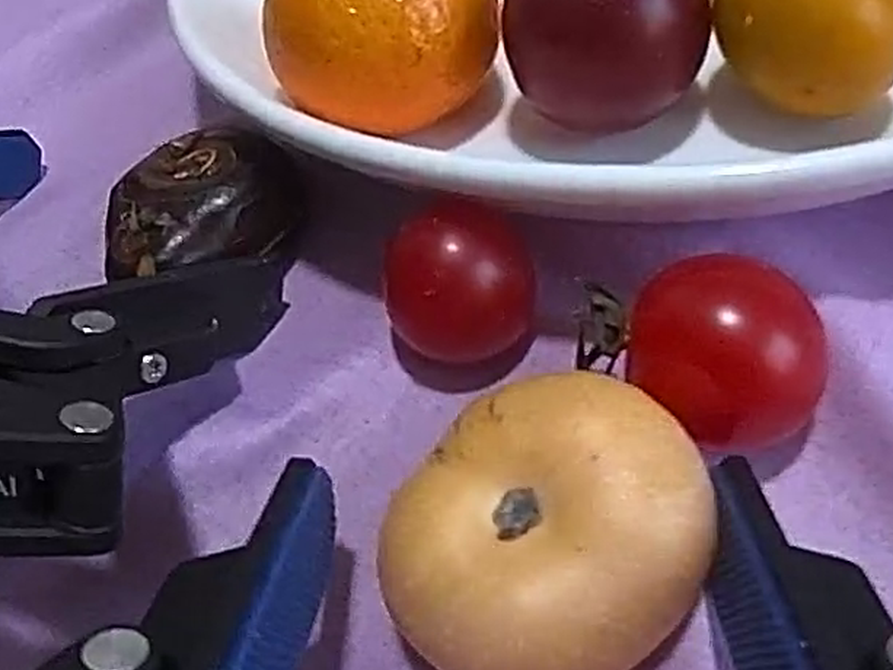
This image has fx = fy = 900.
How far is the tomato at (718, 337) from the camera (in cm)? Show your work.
Actual size ≈ 3.1 cm
Endpoints: (652, 278), (810, 419)
Size in pixels = √((810 - 652)² + (419 - 278)²) = 212 px
Depth = focal length · actual size / size in pixels = 900 · 3.1 / 212 = 13.2 cm
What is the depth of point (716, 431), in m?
0.124
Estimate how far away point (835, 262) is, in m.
0.155
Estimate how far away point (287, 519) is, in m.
0.102
